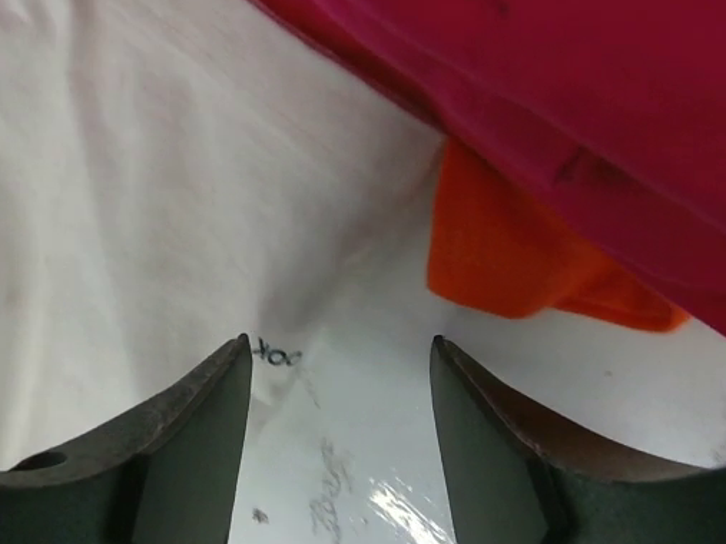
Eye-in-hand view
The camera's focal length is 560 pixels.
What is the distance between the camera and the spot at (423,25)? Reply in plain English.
That's 7.4 cm.
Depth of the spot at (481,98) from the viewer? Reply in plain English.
Roughly 8.7 cm from the viewpoint.
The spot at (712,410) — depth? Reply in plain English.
The spot at (712,410) sits about 12.9 cm away.
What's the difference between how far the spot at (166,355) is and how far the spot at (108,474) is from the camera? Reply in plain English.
13.1 cm, approximately.
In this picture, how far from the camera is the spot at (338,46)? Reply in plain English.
Around 14.1 cm.
